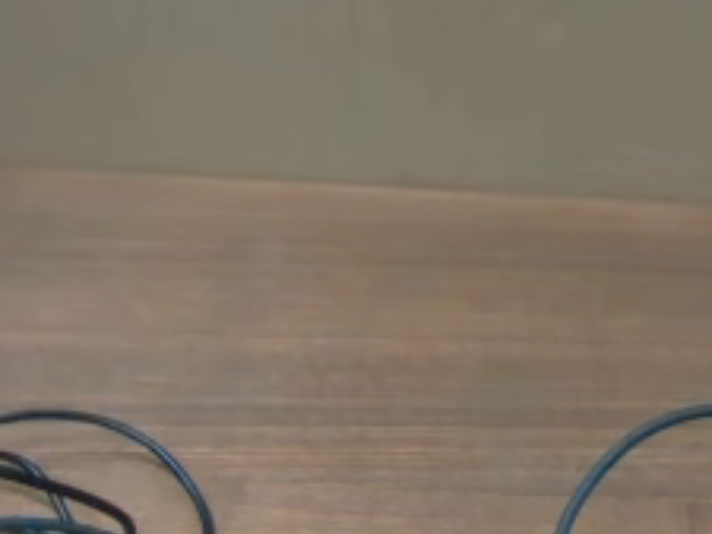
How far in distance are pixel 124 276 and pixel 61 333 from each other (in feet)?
0.193

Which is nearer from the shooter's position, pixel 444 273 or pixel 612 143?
pixel 444 273

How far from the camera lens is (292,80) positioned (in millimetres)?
616

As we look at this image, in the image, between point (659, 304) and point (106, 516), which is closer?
point (106, 516)

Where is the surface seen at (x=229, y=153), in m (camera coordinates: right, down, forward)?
(-0.075, -0.069, 0.643)

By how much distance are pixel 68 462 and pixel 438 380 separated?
15.2cm

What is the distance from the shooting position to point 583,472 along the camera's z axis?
385mm

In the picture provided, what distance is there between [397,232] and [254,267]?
8.6cm

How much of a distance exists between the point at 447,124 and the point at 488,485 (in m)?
0.289

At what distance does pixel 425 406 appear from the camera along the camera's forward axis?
0.425 meters

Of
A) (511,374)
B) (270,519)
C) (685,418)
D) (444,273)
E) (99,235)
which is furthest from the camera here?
(99,235)

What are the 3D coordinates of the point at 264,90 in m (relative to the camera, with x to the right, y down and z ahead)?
(-0.052, -0.104, 0.620)

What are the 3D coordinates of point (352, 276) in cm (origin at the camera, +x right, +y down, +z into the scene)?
(0.0, 0.5, 53.1)

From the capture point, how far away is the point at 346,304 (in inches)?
19.82

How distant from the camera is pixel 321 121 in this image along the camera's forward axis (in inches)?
24.62

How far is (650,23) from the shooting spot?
22.48 inches

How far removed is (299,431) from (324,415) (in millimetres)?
15

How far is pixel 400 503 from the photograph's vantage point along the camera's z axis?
372mm

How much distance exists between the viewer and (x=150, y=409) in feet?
1.397

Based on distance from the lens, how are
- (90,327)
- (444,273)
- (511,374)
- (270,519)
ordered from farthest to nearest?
1. (444,273)
2. (90,327)
3. (511,374)
4. (270,519)

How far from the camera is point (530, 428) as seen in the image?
410 mm

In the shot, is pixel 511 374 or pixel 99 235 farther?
pixel 99 235

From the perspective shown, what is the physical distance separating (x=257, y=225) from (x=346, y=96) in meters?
0.098
